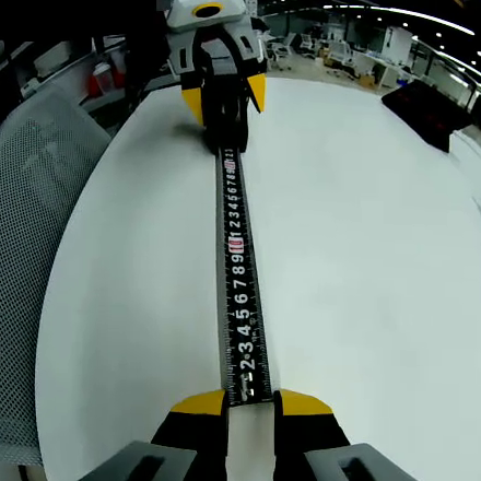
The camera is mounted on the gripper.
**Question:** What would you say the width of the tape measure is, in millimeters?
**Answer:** 25

